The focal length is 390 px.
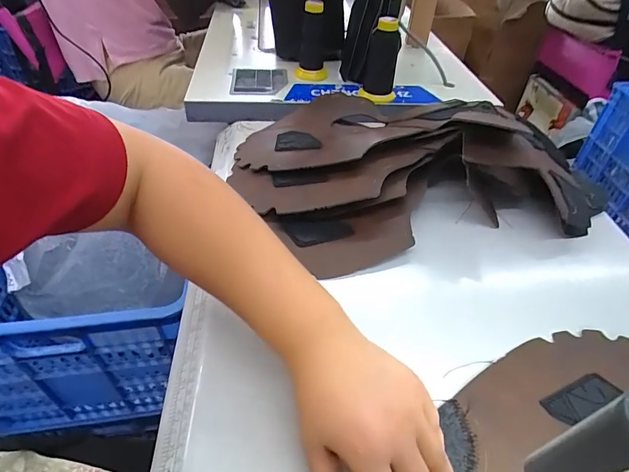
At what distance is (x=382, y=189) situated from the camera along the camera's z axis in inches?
17.45

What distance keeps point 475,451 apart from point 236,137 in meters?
0.484

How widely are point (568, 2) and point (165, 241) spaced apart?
1652 mm

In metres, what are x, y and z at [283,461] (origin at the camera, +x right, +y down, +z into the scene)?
(-0.022, 0.162, 0.283)

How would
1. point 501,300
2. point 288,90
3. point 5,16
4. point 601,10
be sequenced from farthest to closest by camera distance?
point 601,10, point 5,16, point 288,90, point 501,300

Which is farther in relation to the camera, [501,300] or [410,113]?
[410,113]

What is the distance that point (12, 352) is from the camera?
0.541 m

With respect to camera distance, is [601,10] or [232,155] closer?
[232,155]

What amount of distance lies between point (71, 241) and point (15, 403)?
264mm

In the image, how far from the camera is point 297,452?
286mm

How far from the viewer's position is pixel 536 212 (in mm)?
490

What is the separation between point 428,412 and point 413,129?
1.225 ft

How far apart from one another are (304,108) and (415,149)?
200 millimetres

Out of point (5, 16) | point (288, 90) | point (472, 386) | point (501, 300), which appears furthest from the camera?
point (5, 16)

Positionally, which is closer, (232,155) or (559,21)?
(232,155)

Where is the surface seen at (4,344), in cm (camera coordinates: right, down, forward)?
(-41.4, 14.5, 52.7)

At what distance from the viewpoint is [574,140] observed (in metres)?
1.283

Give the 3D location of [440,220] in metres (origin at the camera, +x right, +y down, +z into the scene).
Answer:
(0.150, -0.018, 0.469)

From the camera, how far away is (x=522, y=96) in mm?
1651

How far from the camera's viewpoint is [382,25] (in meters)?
0.598

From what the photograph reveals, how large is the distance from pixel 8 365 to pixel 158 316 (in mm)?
230

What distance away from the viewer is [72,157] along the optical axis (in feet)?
0.803

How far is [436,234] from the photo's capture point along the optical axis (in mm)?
456
